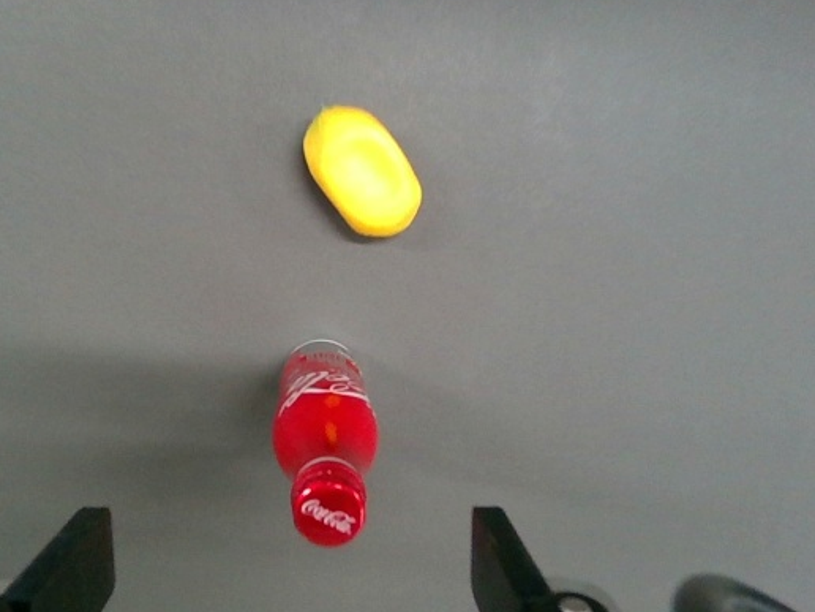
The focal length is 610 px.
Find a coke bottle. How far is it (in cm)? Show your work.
Pixel: (324, 419)
Endpoints: (274, 442), (376, 442)
Span in pixels = 376 - 274 = 102 px
True span ≈ 4.7 cm
Distance from the camera = focal length × true span / span in pixels = 610 × 4.7 / 102 = 28.1 cm
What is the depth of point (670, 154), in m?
0.39
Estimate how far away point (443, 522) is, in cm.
42.2
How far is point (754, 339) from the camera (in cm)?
41.3
